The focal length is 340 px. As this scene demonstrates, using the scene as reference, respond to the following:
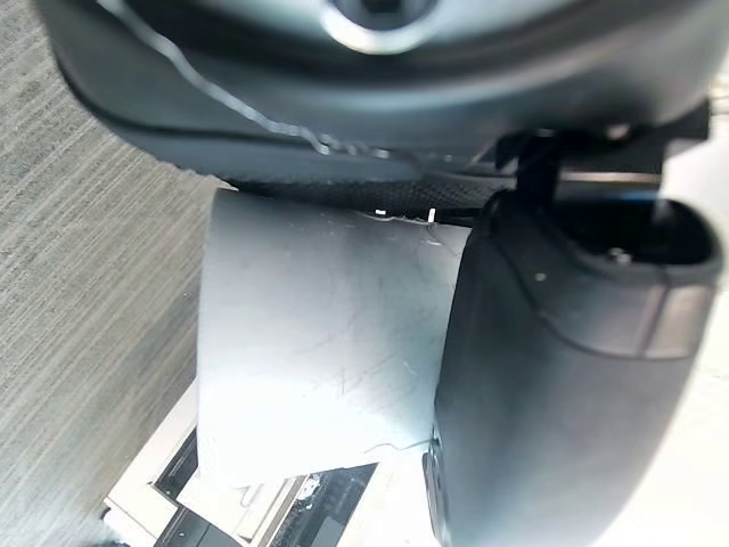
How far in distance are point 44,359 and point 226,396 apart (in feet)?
3.47

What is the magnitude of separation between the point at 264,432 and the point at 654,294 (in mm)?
77

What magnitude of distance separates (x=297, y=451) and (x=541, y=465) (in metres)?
0.05

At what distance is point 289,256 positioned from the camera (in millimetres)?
78

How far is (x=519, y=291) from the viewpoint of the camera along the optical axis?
5.0 cm

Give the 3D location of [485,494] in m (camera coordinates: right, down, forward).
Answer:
(0.019, 0.037, 0.063)

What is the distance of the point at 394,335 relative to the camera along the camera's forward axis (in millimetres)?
81

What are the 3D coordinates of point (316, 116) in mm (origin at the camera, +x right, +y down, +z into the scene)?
(-8, -23, 43)

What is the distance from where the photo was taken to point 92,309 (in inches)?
33.65

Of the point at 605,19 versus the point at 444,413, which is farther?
the point at 444,413

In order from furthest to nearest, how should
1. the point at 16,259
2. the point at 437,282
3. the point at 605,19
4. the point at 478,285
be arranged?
the point at 16,259 > the point at 437,282 > the point at 478,285 > the point at 605,19

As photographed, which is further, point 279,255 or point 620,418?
point 279,255

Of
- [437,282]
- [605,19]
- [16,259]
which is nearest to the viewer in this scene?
[605,19]

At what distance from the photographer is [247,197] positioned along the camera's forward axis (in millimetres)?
82

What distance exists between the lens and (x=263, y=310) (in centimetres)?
7.4

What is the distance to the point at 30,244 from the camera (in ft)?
2.21

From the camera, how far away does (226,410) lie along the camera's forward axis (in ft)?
0.24

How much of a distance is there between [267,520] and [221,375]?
907mm

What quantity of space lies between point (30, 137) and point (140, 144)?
0.85 metres

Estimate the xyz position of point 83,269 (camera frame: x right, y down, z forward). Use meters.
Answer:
(-0.696, -0.056, 0.790)

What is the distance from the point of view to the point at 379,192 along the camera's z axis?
7.9 cm

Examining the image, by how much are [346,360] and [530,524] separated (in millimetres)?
46

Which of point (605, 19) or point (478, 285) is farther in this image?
point (478, 285)
